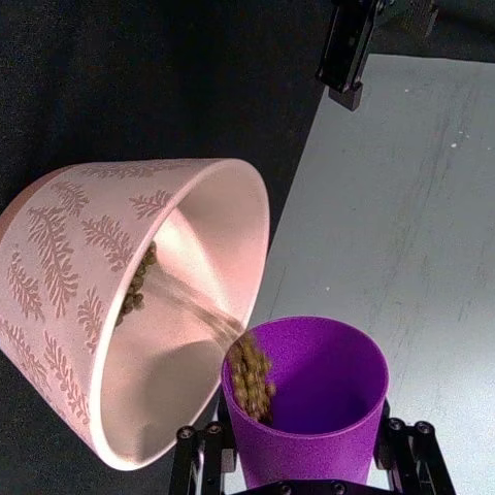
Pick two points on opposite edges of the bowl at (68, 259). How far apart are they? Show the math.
True size ≈ 11.9 cm
Opposite edges: (31, 383), (254, 168)
Size in pixels = sqrt((254 - 31)^2 + (383 - 168)^2) = 310 px
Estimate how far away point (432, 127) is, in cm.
75.6
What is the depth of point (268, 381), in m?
0.160
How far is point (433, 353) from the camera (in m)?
0.706
